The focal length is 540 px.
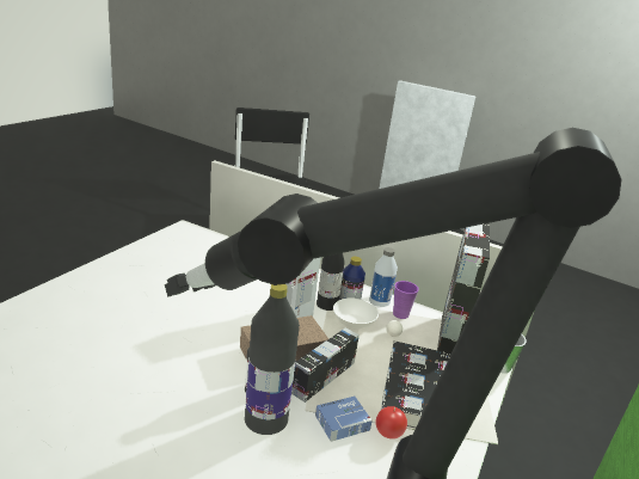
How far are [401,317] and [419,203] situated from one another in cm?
88.1

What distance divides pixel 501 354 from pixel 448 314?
579 mm

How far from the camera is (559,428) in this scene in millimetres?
2252

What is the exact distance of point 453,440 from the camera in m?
0.776

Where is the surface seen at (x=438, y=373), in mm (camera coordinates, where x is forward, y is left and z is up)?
(1223, -272, -305)

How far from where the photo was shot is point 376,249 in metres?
1.756

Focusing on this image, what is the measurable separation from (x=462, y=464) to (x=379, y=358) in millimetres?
331

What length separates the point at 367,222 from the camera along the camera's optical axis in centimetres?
65.1

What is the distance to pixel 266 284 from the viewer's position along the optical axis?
5.117 feet

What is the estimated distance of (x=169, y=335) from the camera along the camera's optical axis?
1.302 m

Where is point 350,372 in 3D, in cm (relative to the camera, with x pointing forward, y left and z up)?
(124.7, -7.2, -30.7)

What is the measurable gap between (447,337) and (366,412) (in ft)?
1.044

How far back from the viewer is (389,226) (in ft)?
2.116

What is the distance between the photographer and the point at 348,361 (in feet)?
4.077

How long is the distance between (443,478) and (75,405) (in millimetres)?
710

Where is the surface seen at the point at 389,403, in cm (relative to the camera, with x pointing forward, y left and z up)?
(111.7, -14.7, -34.0)

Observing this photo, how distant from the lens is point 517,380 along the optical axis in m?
2.512
